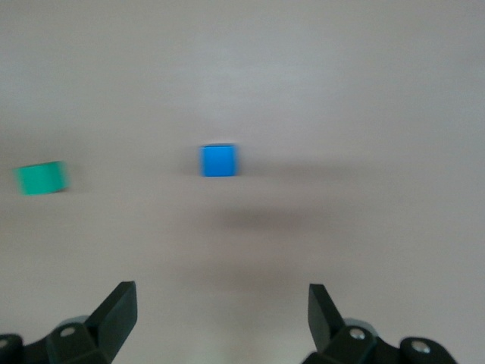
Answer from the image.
<question>For the TCP to reach the blue cube @ (217, 157), what translation is needed in the TCP frame? Answer in meters. Round it.</question>
<answer>Left: 0.03 m / up: 0.07 m / forward: 0.31 m.</answer>
